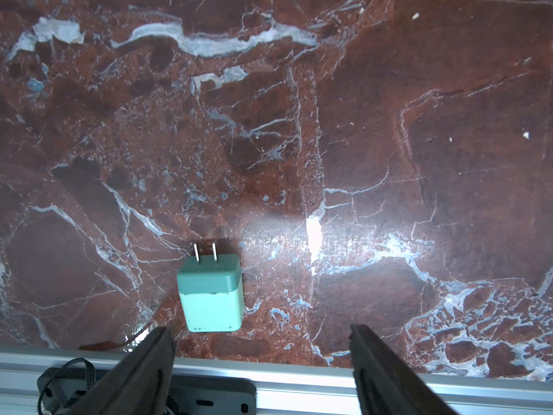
The gripper needs to line up with the teal blue plastic plug; what side-to-side move does that take?
[1] right by 3.3 centimetres [2] left by 3.3 centimetres
[2]
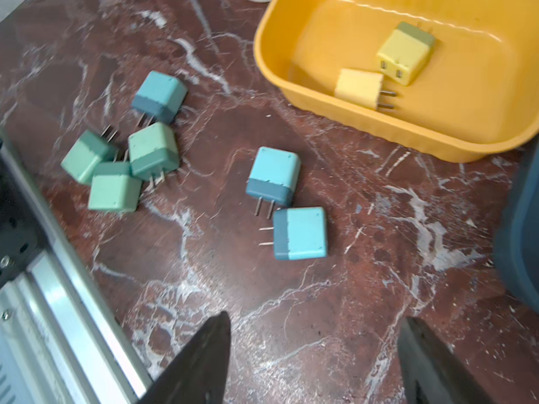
The gripper needs to line up with the yellow bin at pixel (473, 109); what side-to-side move does that take?
[1] right by 15.4 centimetres [2] left by 15.4 centimetres
[1]
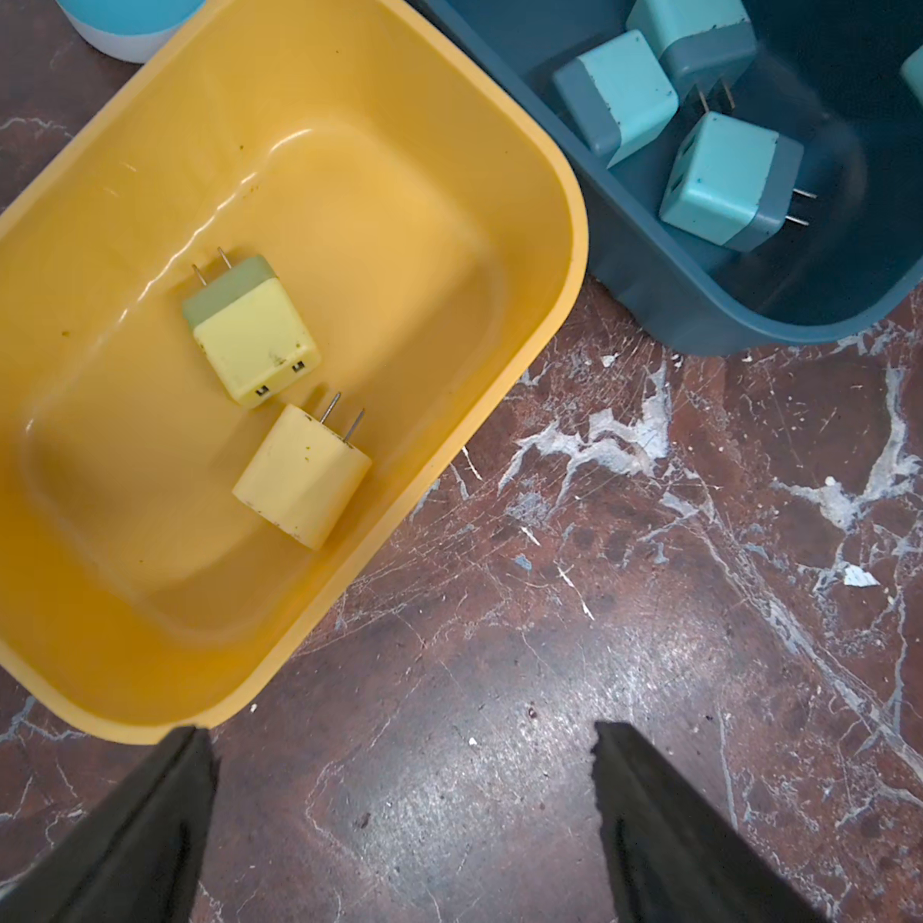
The gripper needs to line up with the teal blue plastic plug at pixel (734, 174); what side-to-side move does that take?
[1] right by 14.4 centimetres [2] left by 14.4 centimetres
[1]
